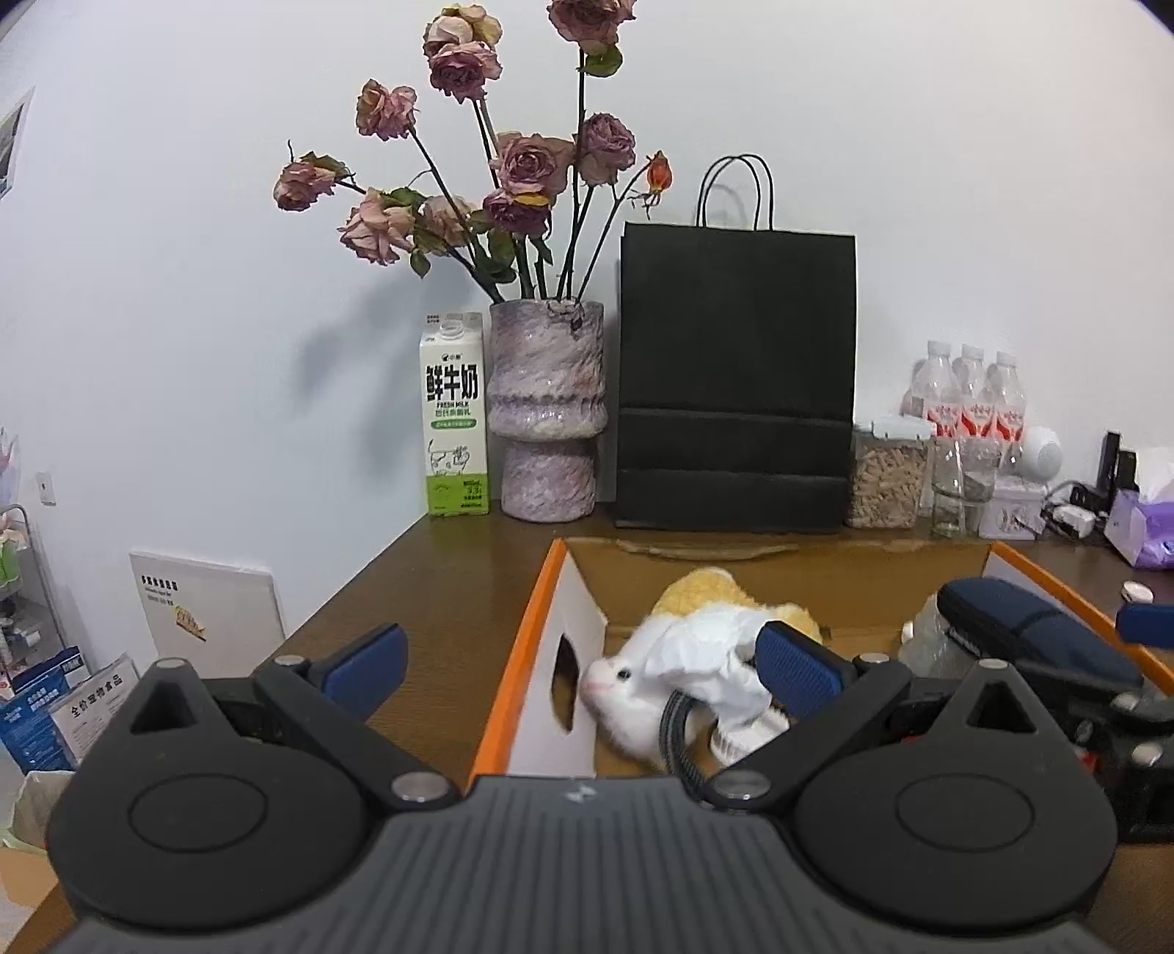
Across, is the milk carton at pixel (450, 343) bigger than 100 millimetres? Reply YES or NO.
NO.
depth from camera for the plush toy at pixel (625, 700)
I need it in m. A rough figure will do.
0.23 metres.
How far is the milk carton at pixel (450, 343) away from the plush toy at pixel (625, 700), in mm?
466 millimetres.
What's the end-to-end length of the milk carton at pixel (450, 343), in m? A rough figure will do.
0.23 metres.
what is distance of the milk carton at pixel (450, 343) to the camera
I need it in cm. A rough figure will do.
58 centimetres.
